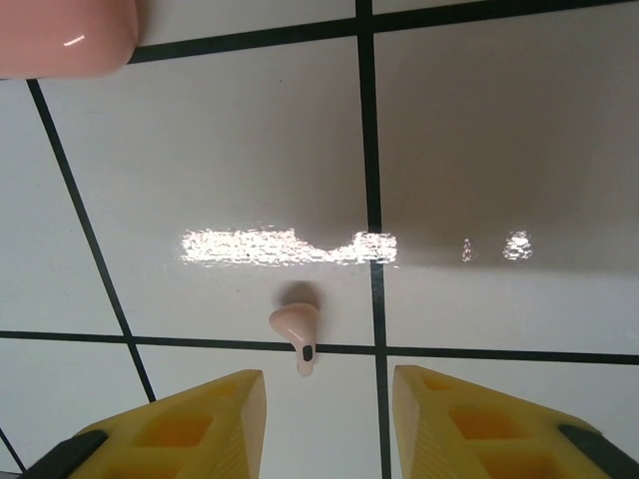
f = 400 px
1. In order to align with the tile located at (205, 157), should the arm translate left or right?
left
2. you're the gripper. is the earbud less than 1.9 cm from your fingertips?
no
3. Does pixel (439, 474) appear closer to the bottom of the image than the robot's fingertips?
yes
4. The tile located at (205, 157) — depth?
11.7 cm
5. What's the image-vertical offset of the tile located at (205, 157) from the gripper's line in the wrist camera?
up: 4.3 cm
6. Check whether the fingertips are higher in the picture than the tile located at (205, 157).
no
